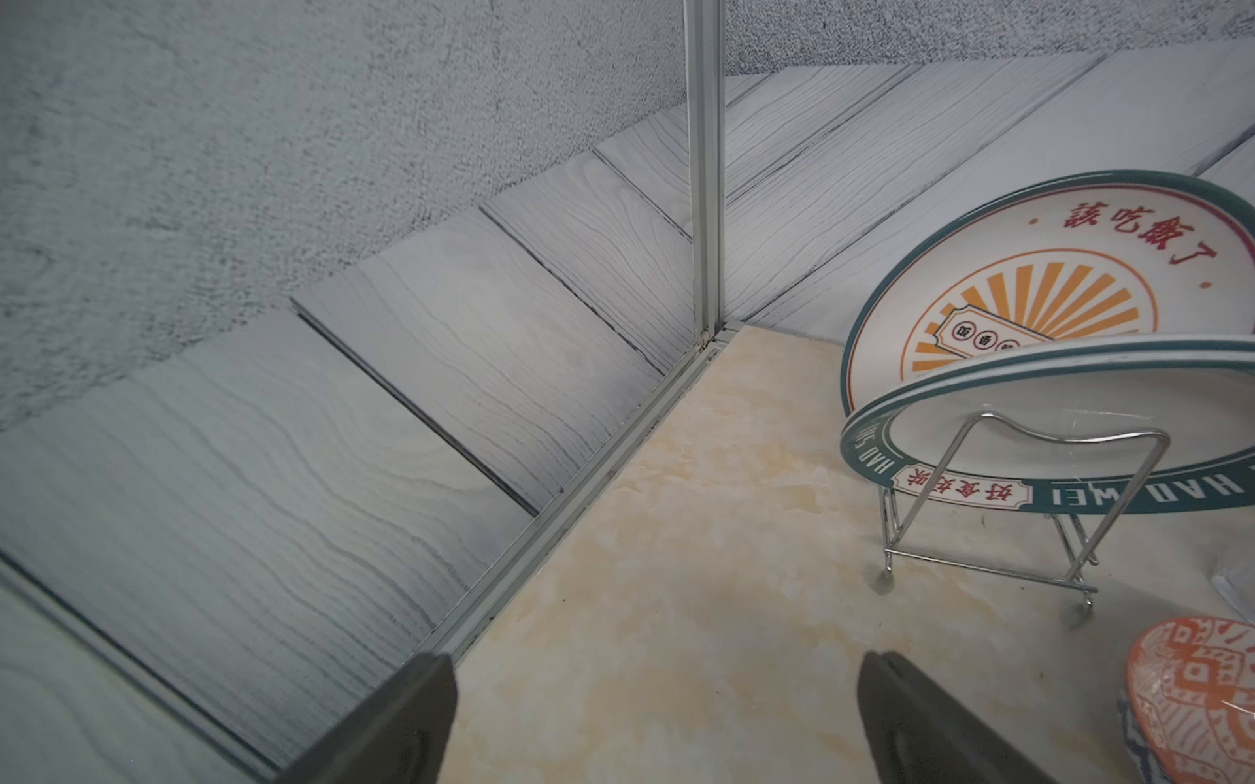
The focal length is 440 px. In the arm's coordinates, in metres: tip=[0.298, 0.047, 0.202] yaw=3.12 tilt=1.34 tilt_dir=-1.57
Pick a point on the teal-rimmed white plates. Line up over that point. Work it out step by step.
Teal-rimmed white plates: at (1087, 414)
Where the gripper would land: below the picture
Offset right in the picture: about 0.204 m
Offset up in the picture: about 0.115 m
Picture right, in the arm's axes = (cos(yaw), sin(yaw)) = (cos(3.12), sin(3.12)) = (-1.000, 0.022)
Picture up, in the arm's axes = (-sin(yaw), cos(yaw)) = (-0.022, -1.000)
Move = offset right * picture right + offset up * picture up = 0.204 * (-1.000, 0.022) + 0.115 * (-0.022, -1.000) = (-0.207, -0.111) m
Target = tip + move = (0.298, 0.047) + (-0.207, -0.111) = (0.091, -0.064) m
Distance to move = sqrt((-0.207)^2 + (-0.111)^2) = 0.235 m
Lined up already (within 0.02 m)? 0.235 >= 0.02, so no
